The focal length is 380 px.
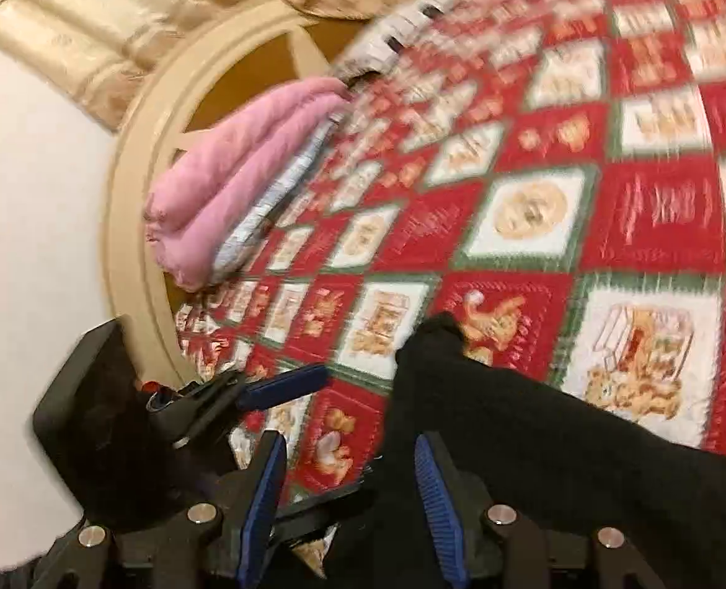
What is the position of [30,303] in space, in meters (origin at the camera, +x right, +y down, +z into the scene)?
(-0.893, -0.011, 0.736)

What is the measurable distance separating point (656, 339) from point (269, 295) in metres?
0.46

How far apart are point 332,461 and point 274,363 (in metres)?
0.17

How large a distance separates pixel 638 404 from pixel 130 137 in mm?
1219

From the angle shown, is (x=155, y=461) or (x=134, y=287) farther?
(x=134, y=287)

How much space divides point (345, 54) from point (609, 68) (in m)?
1.04

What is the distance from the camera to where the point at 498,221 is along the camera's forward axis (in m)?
0.25

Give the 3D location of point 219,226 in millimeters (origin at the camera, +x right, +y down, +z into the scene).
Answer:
(-274, -136, 695)

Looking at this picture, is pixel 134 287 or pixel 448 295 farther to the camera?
pixel 134 287

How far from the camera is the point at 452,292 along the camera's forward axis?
245 millimetres

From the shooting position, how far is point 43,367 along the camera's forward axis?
29.10 inches

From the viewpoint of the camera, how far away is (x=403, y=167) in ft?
1.41

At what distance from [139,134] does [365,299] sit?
1.01 meters

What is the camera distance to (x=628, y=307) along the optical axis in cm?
15.0

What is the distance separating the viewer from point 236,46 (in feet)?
3.42

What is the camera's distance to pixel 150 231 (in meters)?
0.80

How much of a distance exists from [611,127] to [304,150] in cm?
66.7

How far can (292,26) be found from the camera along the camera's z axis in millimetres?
1141

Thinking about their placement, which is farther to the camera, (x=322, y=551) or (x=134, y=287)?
(x=134, y=287)

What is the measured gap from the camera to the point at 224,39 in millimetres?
1017

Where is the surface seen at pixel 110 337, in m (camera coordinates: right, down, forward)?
(-0.129, 0.019, 0.164)

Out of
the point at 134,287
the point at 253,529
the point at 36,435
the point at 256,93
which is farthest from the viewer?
the point at 256,93

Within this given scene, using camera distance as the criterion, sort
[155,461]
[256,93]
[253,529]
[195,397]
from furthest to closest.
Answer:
[256,93], [195,397], [155,461], [253,529]
